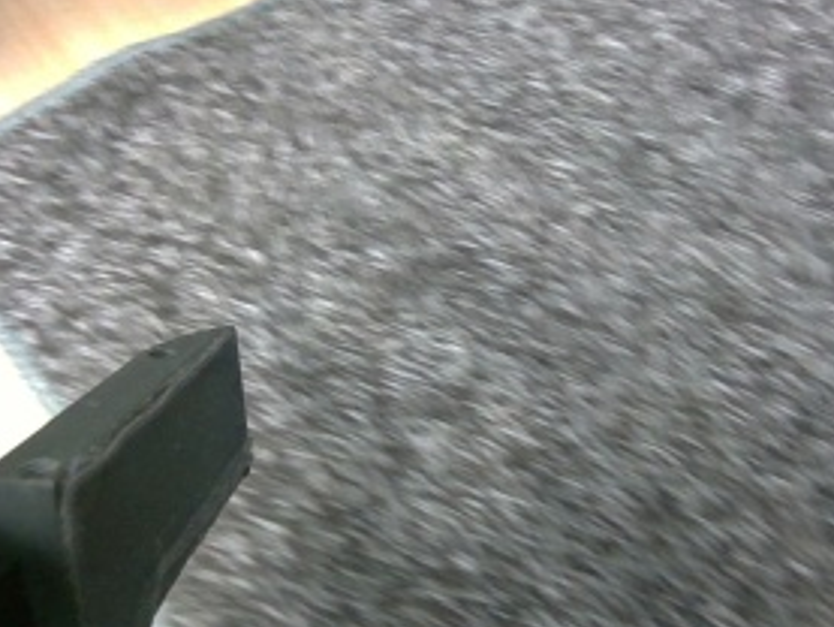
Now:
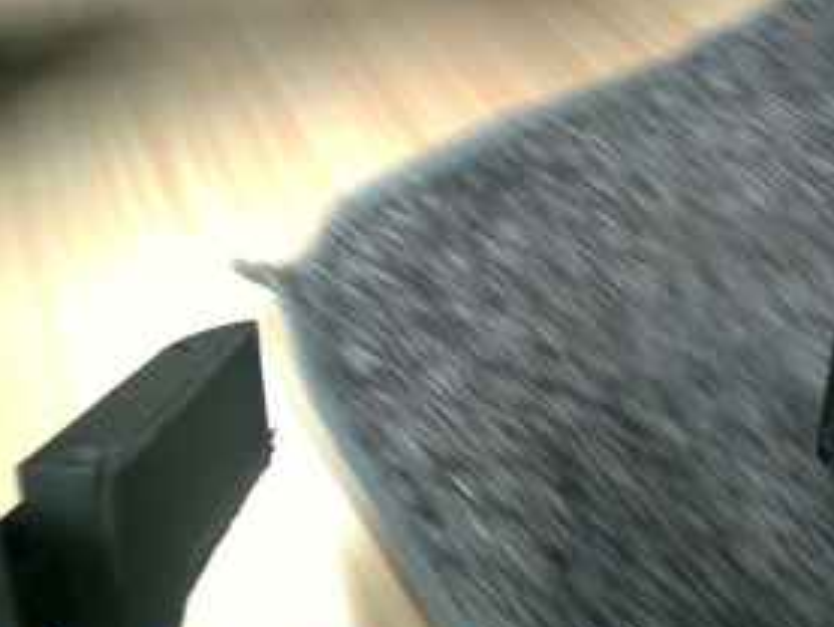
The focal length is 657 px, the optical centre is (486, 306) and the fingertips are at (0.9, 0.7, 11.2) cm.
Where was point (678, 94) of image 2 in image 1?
[296, 11]
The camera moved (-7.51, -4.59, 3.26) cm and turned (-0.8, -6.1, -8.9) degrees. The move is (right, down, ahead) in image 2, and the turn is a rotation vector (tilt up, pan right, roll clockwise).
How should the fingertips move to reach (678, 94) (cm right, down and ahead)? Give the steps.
Same point in image 1: (296, 11)
Lens distortion: small
Without the rotation = (296, 11) rotated by (0.8, 6.1, 8.9) degrees = (416, -14)
Parallax in x = 416 − 678 = -262 px
Pixels from centre = 416 − 486 = -70 px
Depth = (focal length × move right − pixels from centre × move ahead) / parallax = (657 × (-7.51) − (-70) × 3.26) / (-262) = (-4934.07 − (-228.2)) / (-262) = -4705.87 / (-262) = 18.0 cm
Right of the camera = (x − centre x) × depth / focal length = (678 − 486) × 18.0 / 657 = 5.3 cm
Down from the camera = (y − centre y) × depth / focal length = (94 − 306) × 18.0 / 657 = -5.8 cm
Offset = (right, down, depth) − fingertips = (5.3, -5.8, 18.0) − (0.9, 0.7, 11.2) = (4.4, -6.5, 6.8) cm
If I closed now, would that point be between the fingertips? no
